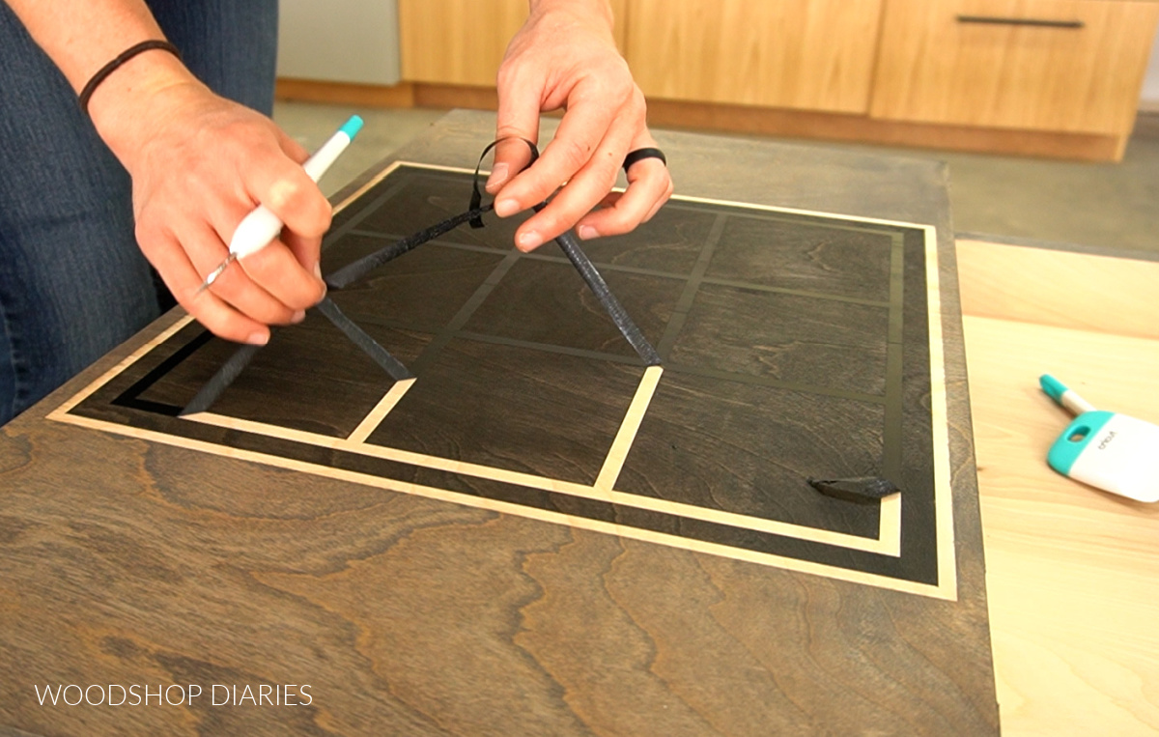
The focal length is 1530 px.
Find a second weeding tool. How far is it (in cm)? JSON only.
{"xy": [267, 219], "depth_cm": 81.6}
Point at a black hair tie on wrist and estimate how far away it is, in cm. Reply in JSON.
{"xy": [117, 65], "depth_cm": 88.0}
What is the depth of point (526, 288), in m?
1.04
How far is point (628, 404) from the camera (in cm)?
90.3
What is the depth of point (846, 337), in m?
0.99
